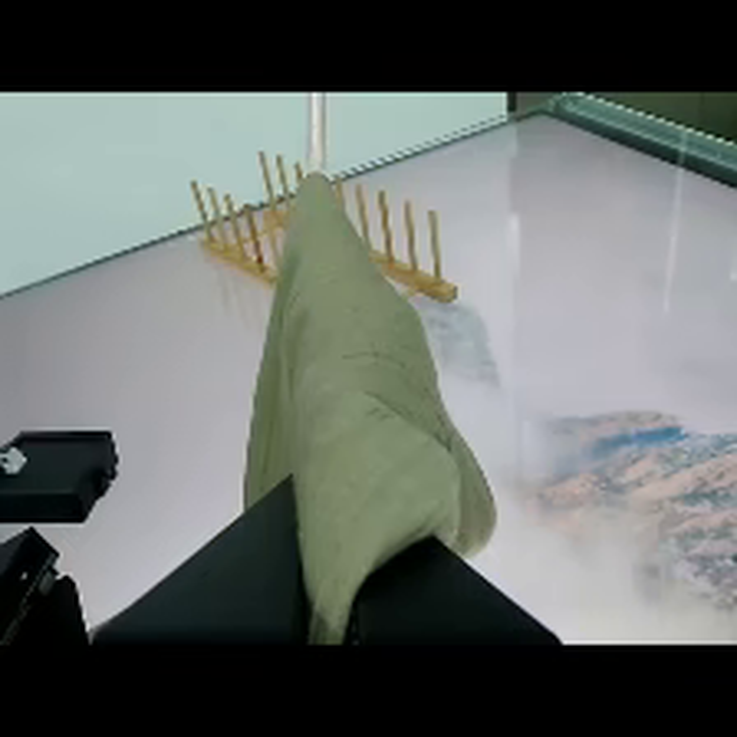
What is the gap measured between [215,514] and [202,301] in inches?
14.12

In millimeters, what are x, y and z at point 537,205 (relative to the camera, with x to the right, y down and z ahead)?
(274, -254, 951)

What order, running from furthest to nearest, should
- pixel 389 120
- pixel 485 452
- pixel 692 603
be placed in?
pixel 389 120 > pixel 485 452 > pixel 692 603

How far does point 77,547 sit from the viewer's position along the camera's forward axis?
2.033 ft

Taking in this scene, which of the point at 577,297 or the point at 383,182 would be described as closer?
the point at 577,297

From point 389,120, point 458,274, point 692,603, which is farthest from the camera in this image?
point 389,120

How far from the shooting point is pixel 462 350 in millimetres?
741

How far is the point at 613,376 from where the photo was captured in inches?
26.49

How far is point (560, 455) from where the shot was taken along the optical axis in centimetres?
61.0

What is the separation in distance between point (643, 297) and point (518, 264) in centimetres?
14.4

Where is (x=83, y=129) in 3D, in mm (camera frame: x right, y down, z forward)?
(-293, -346, 942)

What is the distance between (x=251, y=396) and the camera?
740 mm

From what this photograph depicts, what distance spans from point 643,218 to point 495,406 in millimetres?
378

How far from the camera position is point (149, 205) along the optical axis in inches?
40.38

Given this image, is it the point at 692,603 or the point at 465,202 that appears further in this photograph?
the point at 465,202

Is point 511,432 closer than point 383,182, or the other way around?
point 511,432

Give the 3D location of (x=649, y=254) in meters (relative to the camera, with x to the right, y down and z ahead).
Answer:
(0.357, -0.165, 0.818)

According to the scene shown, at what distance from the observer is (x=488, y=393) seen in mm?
684

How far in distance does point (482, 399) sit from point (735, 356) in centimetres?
22.2

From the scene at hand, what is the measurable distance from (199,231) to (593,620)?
765 mm

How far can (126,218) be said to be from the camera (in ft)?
3.352

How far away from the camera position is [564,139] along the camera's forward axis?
43.05 inches

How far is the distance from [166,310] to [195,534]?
37.4 cm
